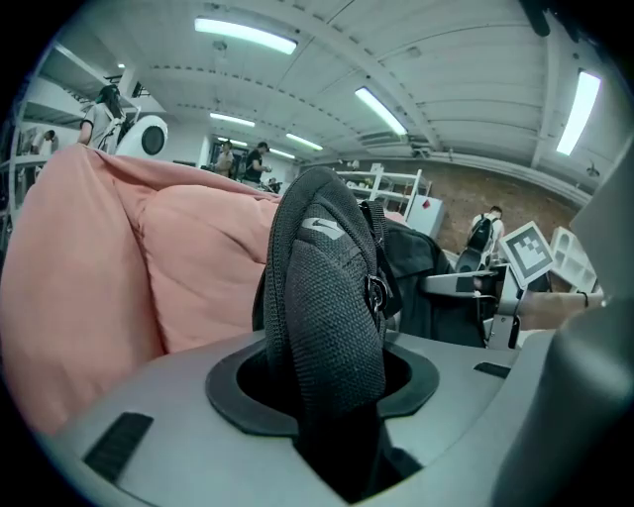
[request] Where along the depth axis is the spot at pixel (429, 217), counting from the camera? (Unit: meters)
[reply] 2.37 m.
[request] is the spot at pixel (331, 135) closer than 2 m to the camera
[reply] Nope.
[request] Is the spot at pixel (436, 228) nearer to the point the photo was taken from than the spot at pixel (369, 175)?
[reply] Yep.
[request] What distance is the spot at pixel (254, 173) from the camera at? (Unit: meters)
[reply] 2.62 m.
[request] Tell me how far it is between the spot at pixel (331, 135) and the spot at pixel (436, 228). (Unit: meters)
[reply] 3.93 m.
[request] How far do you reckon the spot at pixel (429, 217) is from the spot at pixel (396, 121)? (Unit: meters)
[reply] 1.79 m.
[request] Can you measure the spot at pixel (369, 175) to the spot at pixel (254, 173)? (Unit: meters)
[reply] 2.83 m.
